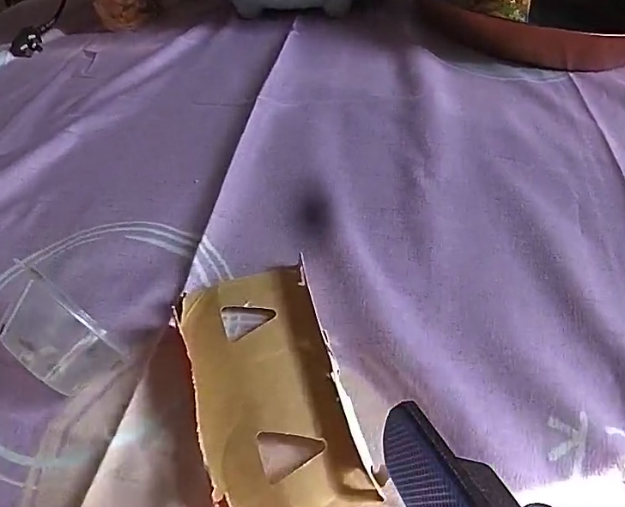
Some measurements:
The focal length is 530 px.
What is the distance between the camera and the red pan located at (538, 37)?
~13.5 inches.
Tell me if the purple tablecloth located at (439, 196) is farther away than point (512, 296). Return a boolean.
True
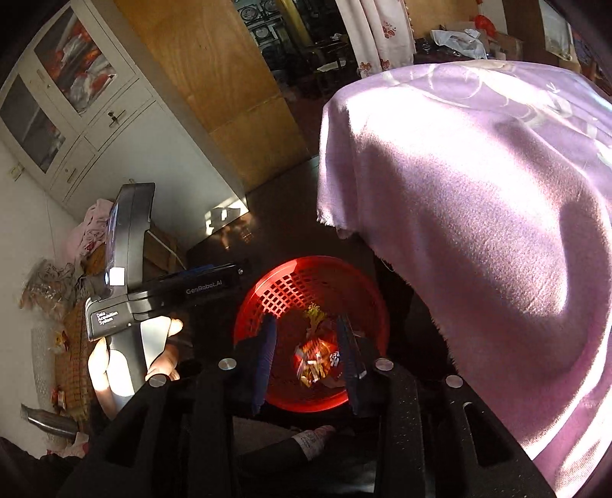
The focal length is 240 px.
What is the distance between the camera and point (493, 315)?
~3.0 inches.
Tell me if point (494, 211) is farther away than point (397, 95). Return a boolean.
False
